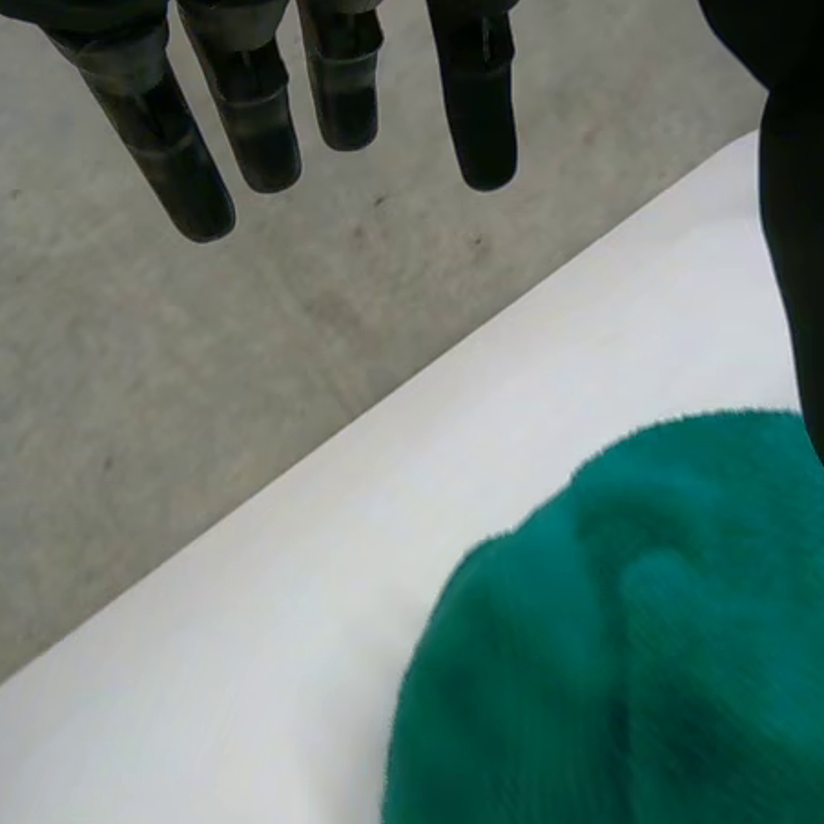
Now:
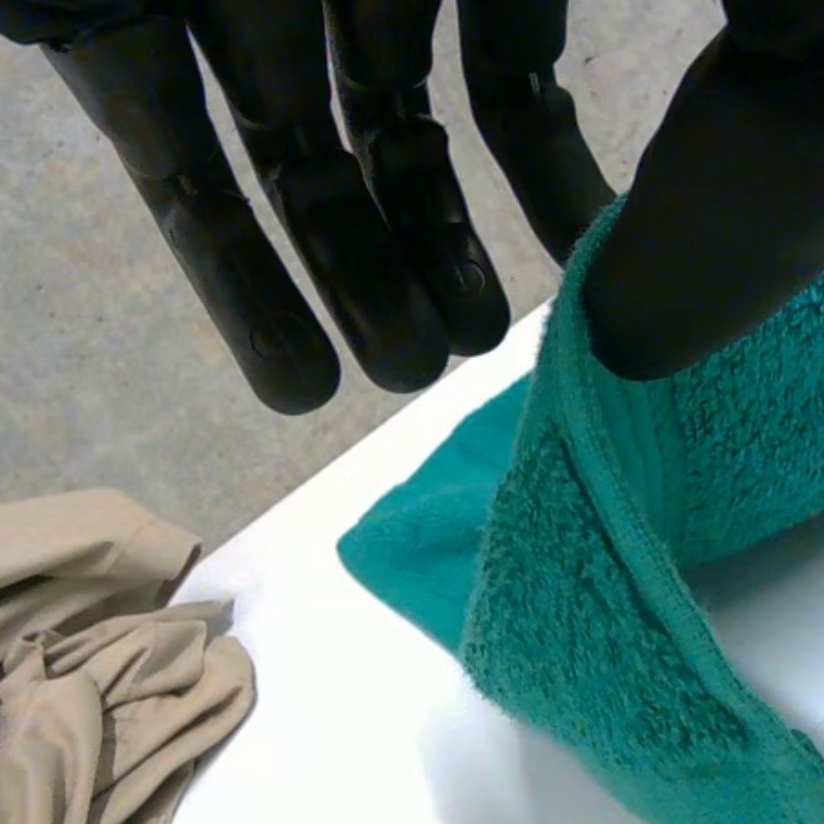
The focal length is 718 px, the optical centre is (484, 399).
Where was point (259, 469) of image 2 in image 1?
[8, 629]
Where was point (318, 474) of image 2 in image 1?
[79, 631]
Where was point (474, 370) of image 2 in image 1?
[257, 515]
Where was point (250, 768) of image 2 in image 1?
out of view
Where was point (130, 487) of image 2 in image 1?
out of view
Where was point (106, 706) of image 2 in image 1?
out of view
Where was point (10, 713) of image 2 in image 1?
out of view
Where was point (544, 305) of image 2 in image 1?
[333, 440]
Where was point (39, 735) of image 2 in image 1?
out of view
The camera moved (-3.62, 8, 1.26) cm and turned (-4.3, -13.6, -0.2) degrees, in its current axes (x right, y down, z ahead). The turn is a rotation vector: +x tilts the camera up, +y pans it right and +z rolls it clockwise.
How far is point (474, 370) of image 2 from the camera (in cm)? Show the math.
Match in image 1: (257, 515)
Lens distortion: small
Corrected for the turn = (257, 515) rotated by (4.3, 13.6, 0.2) degrees = (435, 456)
Parallax in y = 456 − 370 = 86 px
Pixels from centre = 456 − 399 = 57 px
Depth = (focal length × move down − pixels from centre × move ahead) / parallax = (718 × 8 − 57 × 1.26) / 86 = (5744 − 71.82) / 86 = 5672.18 / 86 = 66.0 cm
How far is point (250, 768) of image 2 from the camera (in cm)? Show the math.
Match in image 1: out of view, so can't triangulate
Depth by eye ≈ 30.0 cm
